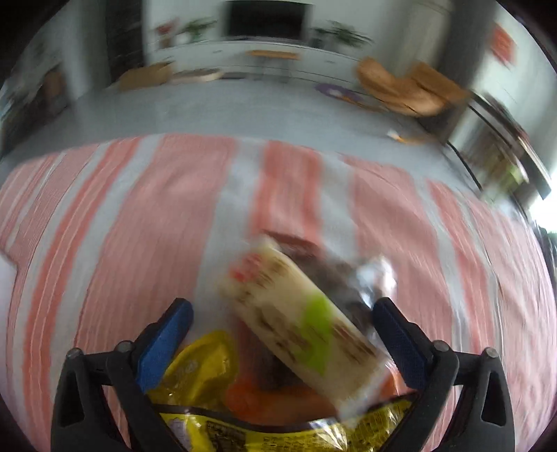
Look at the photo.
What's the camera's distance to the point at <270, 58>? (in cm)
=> Looks like 156.3 centimetres.
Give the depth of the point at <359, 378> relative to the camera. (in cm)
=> The point at <359, 378> sits about 7.0 centimetres away.
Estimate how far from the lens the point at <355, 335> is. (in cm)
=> It's about 7.8 centimetres away.
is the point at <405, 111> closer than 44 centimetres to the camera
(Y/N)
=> N
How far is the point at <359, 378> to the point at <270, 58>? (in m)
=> 2.389 metres or so.
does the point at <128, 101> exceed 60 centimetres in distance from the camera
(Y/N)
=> Y
